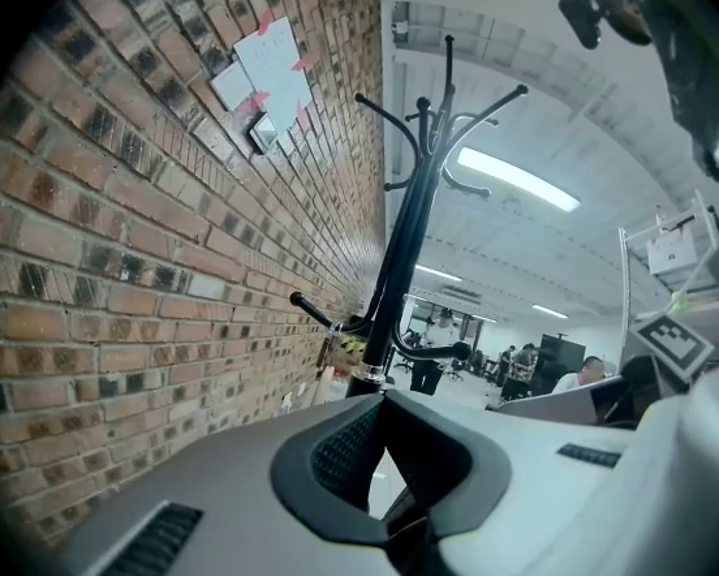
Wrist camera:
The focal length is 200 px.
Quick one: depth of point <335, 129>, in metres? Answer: Approx. 0.729 m.
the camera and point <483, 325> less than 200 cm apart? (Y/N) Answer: N.
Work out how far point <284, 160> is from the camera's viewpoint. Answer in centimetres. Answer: Approx. 55.0 cm.
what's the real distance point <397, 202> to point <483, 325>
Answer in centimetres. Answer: Approx. 401.9 cm.
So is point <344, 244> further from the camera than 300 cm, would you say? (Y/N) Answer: N.
